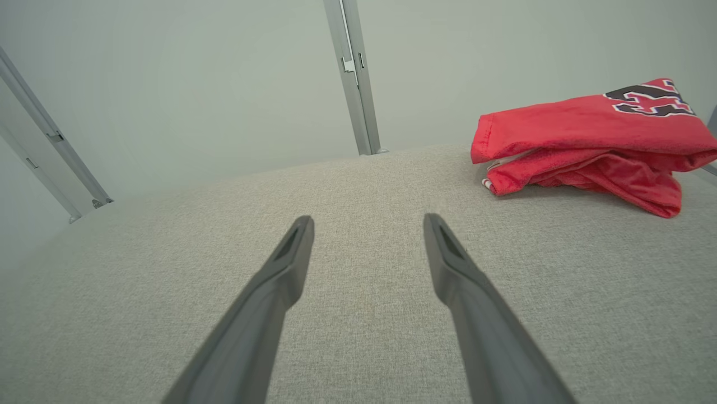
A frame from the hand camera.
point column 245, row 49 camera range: 67.6 cm
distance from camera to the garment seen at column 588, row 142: 24.7 cm
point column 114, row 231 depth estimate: 44.4 cm
